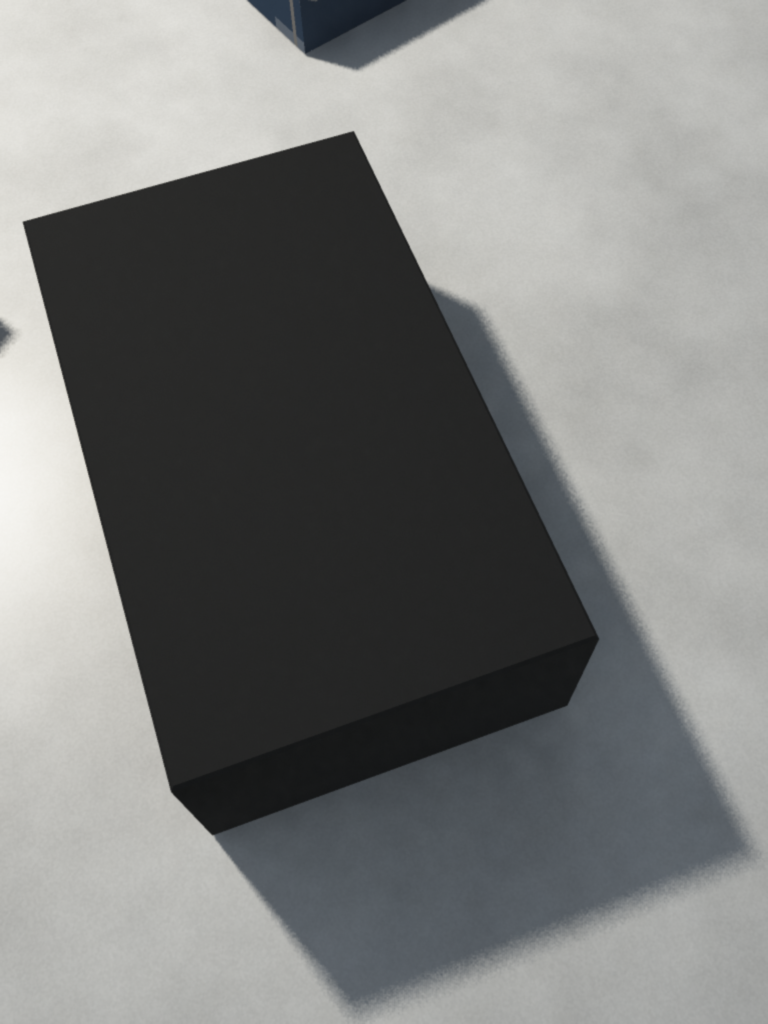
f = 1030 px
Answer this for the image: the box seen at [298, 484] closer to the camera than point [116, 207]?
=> Yes.
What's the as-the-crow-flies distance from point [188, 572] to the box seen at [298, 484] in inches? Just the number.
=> 1.2
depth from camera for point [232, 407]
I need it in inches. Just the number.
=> 9.4
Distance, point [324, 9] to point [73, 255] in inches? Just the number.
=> 6.1
